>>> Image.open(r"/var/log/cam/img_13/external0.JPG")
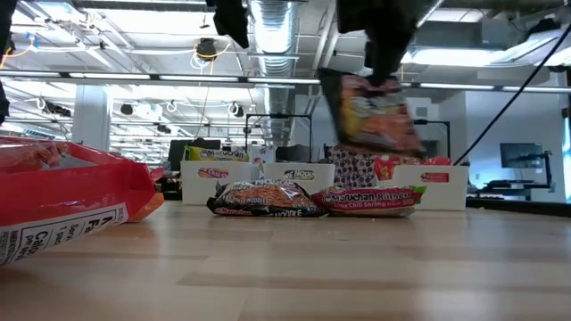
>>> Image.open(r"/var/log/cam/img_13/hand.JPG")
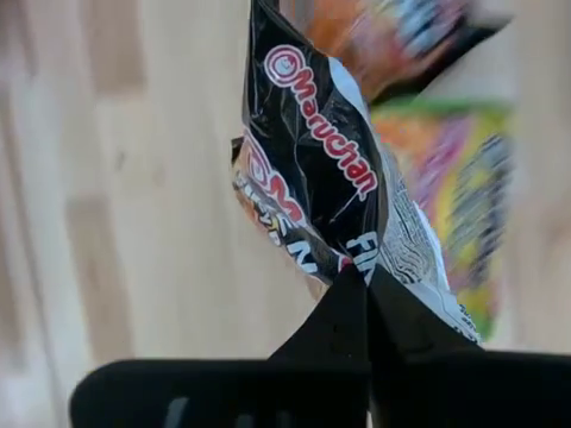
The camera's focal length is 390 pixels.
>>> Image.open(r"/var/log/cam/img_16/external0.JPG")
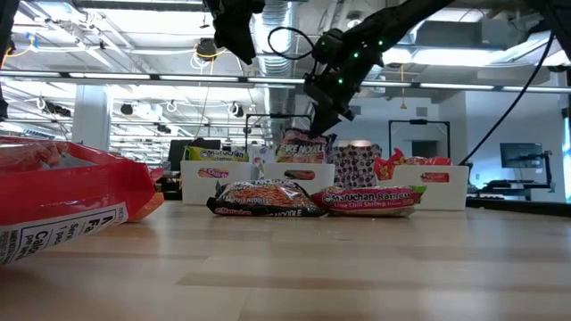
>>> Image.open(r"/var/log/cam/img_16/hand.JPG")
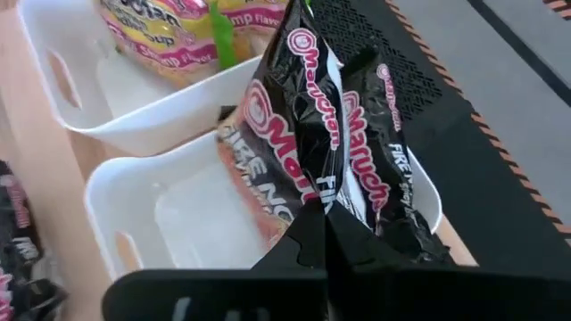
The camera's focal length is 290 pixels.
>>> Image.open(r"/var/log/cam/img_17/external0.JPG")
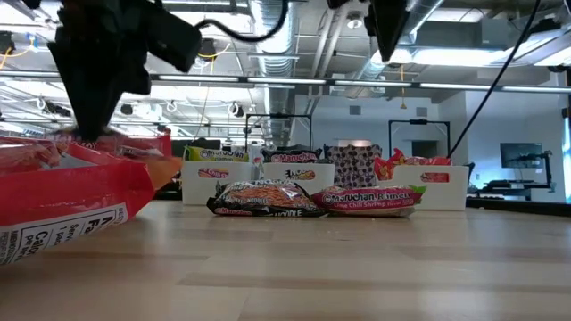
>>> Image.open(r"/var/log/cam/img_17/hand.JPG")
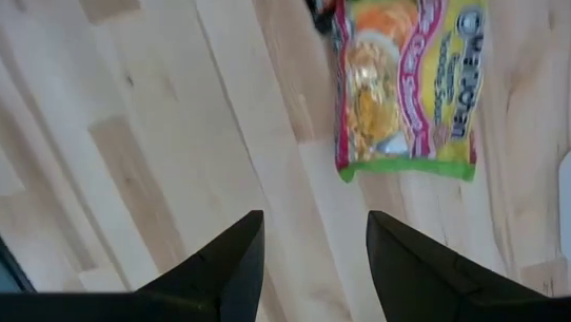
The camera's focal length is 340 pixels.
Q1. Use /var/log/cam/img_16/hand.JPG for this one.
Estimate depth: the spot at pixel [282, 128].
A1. 10.5 centimetres

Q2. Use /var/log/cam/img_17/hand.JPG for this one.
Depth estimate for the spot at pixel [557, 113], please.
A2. 29.0 centimetres

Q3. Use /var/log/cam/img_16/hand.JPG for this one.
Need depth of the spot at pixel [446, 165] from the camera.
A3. 111.9 centimetres

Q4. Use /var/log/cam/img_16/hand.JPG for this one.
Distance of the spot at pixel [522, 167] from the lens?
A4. 118.5 centimetres

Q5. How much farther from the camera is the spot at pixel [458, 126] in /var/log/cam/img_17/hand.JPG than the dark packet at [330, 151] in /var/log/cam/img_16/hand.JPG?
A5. 16.9 centimetres

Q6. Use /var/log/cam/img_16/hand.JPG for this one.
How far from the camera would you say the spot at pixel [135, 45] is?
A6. 23.1 centimetres

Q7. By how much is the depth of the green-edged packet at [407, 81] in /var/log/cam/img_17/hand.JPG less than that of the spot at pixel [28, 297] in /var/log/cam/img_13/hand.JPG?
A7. 8.5 centimetres

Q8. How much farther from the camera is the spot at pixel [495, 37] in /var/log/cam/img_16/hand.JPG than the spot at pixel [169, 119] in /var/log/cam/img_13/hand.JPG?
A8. 108.8 centimetres

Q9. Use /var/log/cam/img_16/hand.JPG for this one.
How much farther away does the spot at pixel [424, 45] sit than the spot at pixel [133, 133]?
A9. 114.6 centimetres

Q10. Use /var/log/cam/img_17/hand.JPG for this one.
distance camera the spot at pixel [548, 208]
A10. 31.6 centimetres

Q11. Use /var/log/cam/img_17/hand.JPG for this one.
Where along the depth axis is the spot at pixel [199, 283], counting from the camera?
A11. 6.1 centimetres

